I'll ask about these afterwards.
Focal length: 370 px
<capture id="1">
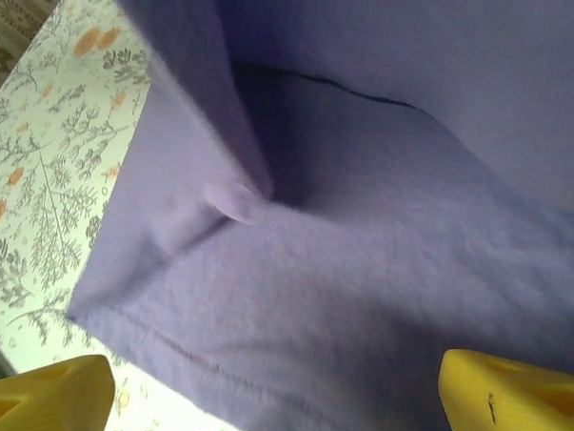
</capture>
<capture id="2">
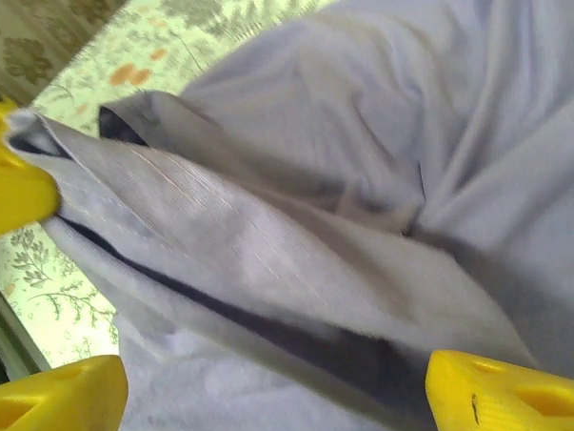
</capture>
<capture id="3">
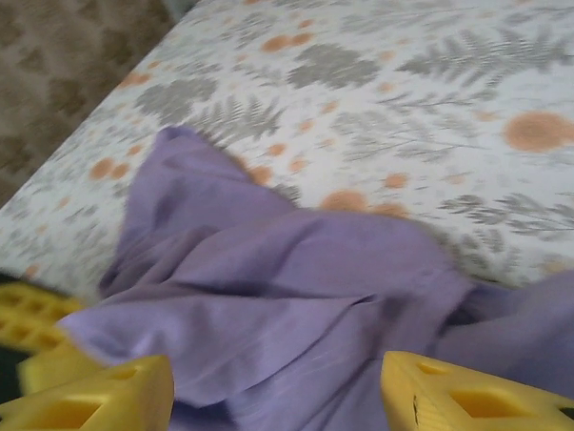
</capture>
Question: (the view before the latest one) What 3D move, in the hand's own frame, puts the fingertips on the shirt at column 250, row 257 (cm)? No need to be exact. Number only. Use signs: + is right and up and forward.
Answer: [-1, 1, 3]

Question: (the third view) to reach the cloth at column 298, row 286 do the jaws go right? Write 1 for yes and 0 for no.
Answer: 1

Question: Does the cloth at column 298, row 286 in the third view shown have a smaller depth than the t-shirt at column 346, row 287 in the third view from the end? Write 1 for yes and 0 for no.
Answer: 0

